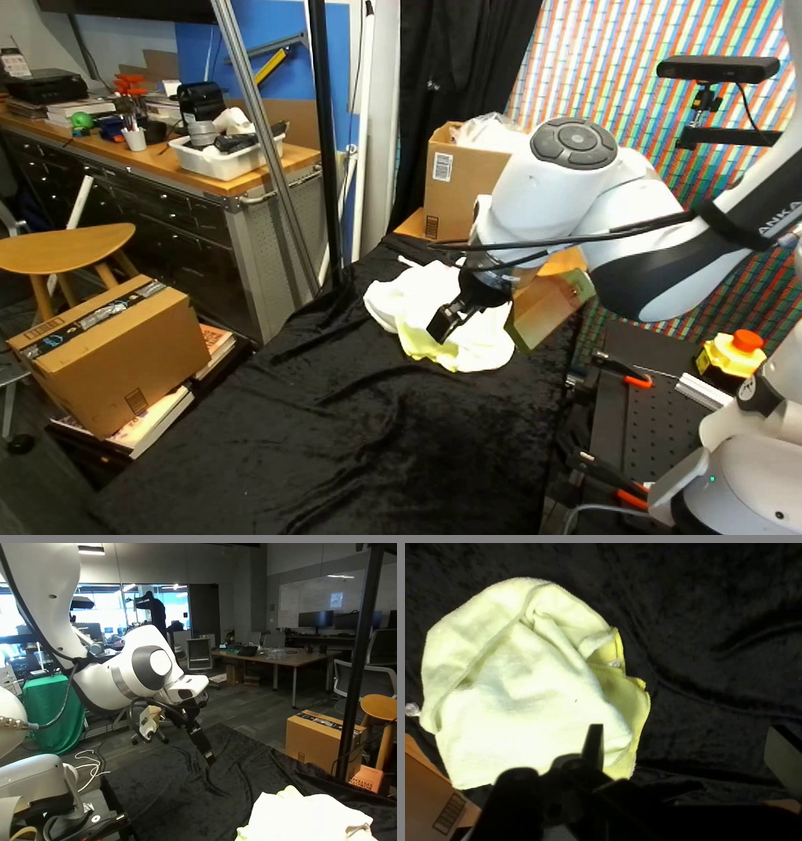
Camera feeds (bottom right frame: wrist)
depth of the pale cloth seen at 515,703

Maybe 32.5cm.

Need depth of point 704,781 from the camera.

Looks like 49.5cm.

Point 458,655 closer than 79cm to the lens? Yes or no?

yes

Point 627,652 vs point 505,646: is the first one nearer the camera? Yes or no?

no

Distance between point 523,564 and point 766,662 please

About 29.6cm, straight-line.

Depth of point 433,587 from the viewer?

The depth is 37.6cm.

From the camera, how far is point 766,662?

Point 766,662 sits about 34.3cm away.

